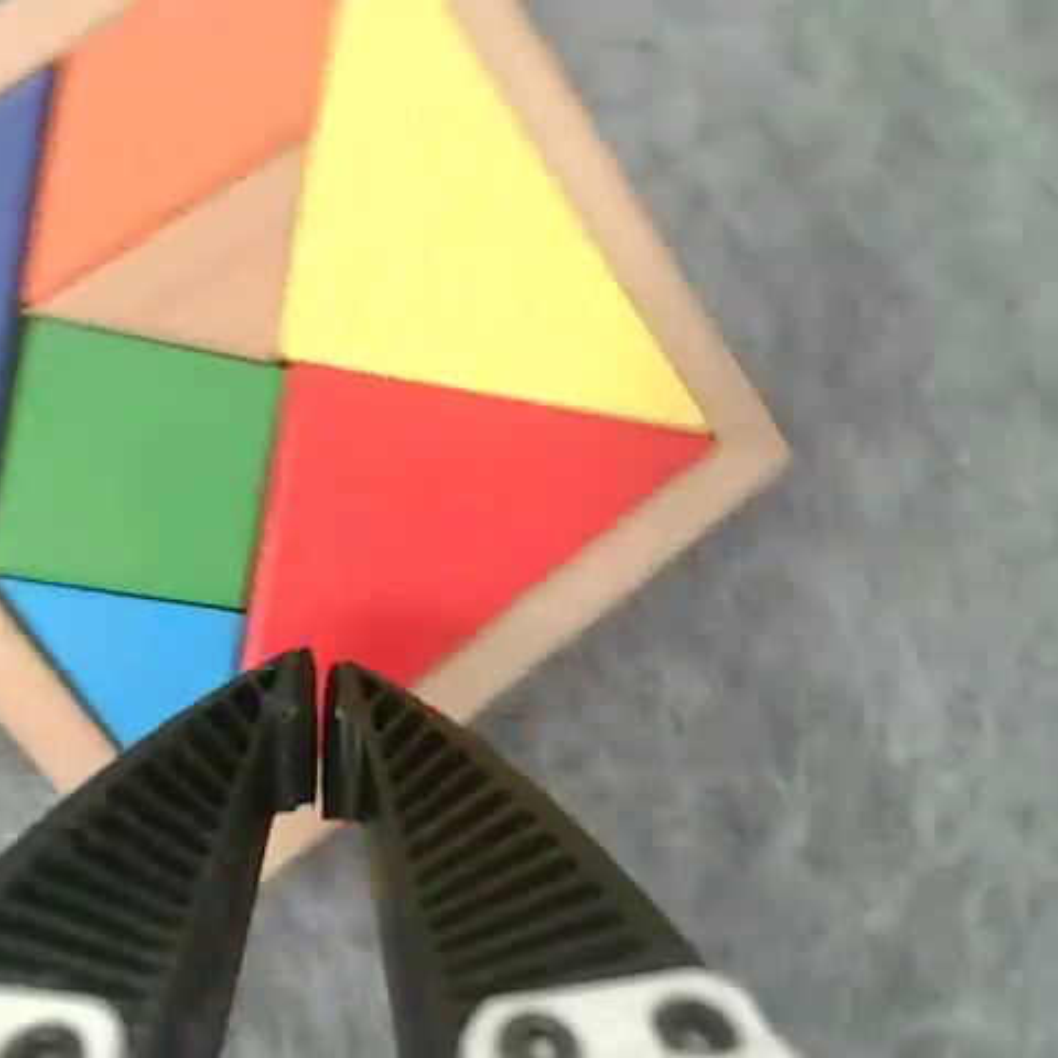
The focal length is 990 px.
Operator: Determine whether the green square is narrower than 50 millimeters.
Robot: Yes.
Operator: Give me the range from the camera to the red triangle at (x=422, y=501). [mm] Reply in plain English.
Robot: From the viewpoint of this photo, the red triangle at (x=422, y=501) is 151 millimeters away.
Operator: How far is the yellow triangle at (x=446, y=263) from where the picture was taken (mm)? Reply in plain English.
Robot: Along the camera's viewing axis, the yellow triangle at (x=446, y=263) is 151 millimeters out.
